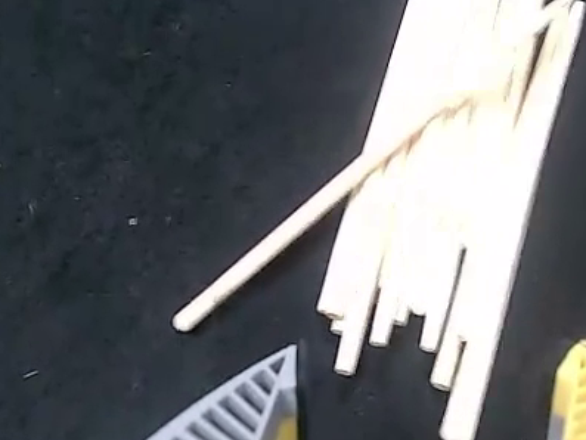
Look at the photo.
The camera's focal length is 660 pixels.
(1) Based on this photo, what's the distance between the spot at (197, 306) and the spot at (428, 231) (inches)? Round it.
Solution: 3 inches
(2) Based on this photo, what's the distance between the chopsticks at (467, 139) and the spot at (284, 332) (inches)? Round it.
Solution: 4 inches
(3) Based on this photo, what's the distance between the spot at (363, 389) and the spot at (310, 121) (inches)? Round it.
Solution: 4 inches
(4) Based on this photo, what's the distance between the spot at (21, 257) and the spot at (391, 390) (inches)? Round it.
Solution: 5 inches
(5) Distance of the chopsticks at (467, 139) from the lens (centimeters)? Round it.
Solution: Roughly 23 centimeters from the viewpoint.
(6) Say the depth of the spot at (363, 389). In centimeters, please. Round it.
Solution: That's 19 centimeters.
